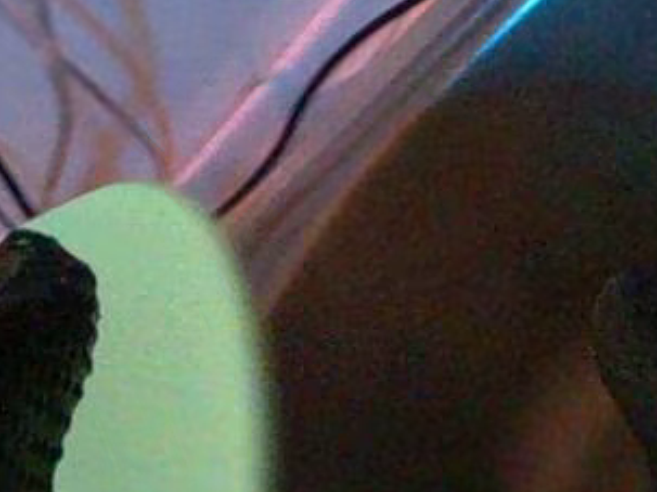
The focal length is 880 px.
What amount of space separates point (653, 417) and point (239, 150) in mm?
433

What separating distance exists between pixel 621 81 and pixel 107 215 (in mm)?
230

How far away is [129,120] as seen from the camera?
50.7cm

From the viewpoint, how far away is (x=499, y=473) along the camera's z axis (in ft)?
1.335

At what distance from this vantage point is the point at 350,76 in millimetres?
460

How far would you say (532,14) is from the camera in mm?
344

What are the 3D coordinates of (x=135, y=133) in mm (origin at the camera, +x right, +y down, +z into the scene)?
(-116, -67, 514)

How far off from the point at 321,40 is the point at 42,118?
176 mm

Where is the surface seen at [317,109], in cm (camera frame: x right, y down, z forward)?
(-0.7, -7.4, 47.3)

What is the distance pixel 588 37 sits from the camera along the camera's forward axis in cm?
34.6

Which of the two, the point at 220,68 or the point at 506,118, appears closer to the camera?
the point at 506,118

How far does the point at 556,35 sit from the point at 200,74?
0.214 metres

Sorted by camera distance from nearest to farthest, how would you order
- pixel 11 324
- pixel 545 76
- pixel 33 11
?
pixel 11 324 < pixel 545 76 < pixel 33 11

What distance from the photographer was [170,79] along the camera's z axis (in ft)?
1.602

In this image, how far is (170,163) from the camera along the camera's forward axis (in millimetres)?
527

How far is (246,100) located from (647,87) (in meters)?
0.224

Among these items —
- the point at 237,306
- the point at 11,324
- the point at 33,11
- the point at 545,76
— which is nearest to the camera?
the point at 11,324

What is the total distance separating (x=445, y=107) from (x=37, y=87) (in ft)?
0.823

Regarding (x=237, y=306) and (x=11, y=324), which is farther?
(x=237, y=306)

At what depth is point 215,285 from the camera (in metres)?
0.166

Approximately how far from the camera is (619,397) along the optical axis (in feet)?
0.320

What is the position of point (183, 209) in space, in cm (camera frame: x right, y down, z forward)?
(-3.1, -0.8, 18.5)

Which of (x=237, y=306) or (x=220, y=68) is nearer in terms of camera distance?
(x=237, y=306)
